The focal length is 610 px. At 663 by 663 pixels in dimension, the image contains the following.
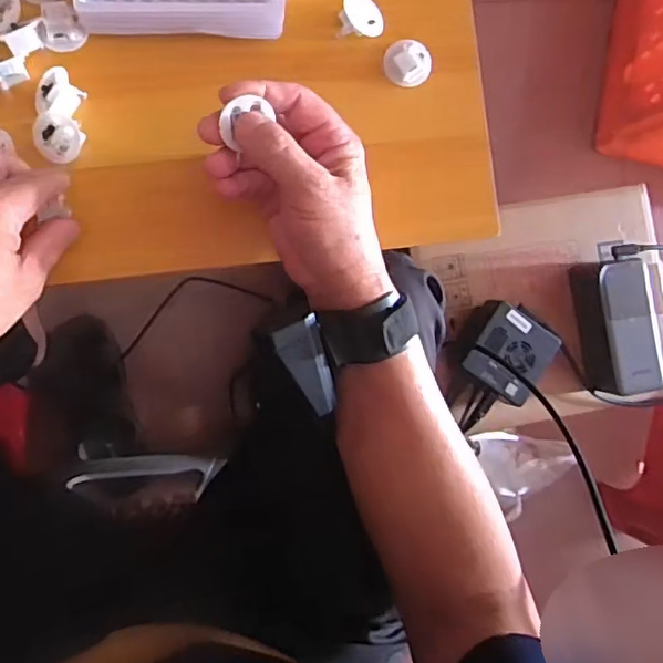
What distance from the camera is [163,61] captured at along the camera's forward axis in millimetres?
399

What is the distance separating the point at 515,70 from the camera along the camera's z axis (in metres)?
1.05

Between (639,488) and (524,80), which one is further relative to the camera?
(524,80)

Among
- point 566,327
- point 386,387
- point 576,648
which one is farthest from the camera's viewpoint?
point 576,648

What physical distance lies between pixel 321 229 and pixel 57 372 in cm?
60.7

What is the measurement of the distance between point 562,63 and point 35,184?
2.989 ft

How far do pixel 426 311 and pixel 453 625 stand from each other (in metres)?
0.20

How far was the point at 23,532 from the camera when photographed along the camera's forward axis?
21.55 inches

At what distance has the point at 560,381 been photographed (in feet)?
2.14

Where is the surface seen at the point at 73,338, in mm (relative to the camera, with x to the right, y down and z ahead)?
(-352, 7, 823)

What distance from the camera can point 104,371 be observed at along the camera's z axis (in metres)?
0.83

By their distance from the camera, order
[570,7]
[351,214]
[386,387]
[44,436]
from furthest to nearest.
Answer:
[570,7], [44,436], [386,387], [351,214]

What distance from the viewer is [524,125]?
1.05 meters

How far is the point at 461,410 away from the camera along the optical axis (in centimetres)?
60.8

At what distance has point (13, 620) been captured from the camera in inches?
20.52

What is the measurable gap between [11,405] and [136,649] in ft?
1.47

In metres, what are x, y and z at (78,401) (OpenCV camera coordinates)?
(-0.342, 0.091, 0.824)

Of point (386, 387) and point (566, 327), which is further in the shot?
point (566, 327)

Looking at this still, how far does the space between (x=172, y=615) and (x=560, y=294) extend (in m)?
0.48

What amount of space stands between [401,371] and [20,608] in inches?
15.49

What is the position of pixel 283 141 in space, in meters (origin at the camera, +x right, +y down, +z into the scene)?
(-0.027, -0.106, 0.330)

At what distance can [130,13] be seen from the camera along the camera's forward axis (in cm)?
36.2
